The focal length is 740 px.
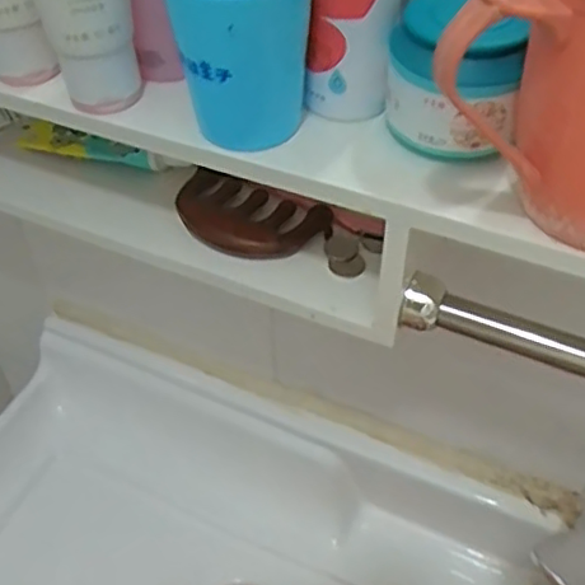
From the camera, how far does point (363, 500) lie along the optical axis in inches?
24.84

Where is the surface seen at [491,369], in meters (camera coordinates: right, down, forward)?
(0.149, 0.057, 0.561)

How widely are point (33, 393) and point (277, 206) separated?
0.391 m

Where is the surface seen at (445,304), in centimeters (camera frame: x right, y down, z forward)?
(7.6, 0.6, 36.9)

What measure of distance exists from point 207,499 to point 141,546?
69 millimetres

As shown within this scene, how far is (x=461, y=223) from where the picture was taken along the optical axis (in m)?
0.306

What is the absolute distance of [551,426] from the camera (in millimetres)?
547

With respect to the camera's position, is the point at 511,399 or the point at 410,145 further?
the point at 511,399

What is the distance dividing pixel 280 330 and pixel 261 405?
71mm

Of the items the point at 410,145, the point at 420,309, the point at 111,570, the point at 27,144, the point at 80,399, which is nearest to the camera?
the point at 410,145

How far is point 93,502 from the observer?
651mm

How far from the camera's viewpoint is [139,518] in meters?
0.647

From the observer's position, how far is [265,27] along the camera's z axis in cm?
29.2

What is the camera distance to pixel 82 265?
68.9cm

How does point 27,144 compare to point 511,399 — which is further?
point 511,399

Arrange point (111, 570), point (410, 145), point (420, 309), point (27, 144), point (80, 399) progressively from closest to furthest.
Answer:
point (410, 145) < point (420, 309) < point (27, 144) < point (111, 570) < point (80, 399)

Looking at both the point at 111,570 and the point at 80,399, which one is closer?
the point at 111,570

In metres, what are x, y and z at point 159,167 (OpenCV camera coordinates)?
(-0.084, -0.079, 0.459)

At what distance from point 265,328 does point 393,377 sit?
11.2cm

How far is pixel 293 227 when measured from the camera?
1.381 ft

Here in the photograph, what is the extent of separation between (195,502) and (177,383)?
10.4cm

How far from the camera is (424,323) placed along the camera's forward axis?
14.62 inches

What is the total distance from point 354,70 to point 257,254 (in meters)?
0.121
